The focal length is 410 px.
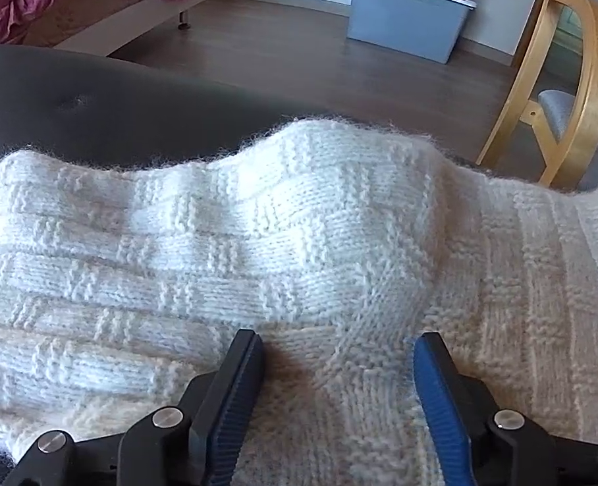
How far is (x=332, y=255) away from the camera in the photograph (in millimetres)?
131

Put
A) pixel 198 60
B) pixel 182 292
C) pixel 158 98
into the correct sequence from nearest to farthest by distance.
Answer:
pixel 182 292 < pixel 158 98 < pixel 198 60

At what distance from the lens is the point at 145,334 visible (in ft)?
0.36

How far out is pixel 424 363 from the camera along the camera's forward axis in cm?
10.2

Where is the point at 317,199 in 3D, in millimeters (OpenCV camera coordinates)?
(6, -15, 140)

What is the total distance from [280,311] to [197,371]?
3.1 cm

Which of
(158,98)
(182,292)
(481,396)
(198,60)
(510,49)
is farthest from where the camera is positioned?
(510,49)

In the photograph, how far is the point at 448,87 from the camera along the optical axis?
153.9cm

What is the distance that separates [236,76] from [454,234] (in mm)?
1382

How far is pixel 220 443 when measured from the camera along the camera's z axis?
3.00 inches

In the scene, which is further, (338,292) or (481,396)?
(338,292)

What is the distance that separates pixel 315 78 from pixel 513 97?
0.90m

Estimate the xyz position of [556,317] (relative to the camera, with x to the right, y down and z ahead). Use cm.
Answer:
(9.6, 2.9, 12.8)

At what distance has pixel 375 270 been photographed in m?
0.13

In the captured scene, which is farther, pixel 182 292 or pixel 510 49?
pixel 510 49

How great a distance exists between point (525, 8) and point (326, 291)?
7.506 ft

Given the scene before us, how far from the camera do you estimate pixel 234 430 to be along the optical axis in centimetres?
8.5

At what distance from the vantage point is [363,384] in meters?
0.11

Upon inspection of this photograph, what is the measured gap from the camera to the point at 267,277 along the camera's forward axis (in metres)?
0.13

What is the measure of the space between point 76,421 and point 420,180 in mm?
137

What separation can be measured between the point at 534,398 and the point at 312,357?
0.245 ft

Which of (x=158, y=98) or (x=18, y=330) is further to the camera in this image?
(x=158, y=98)

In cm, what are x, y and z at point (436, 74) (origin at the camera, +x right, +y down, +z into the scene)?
(59.4, -74.5, 160.5)
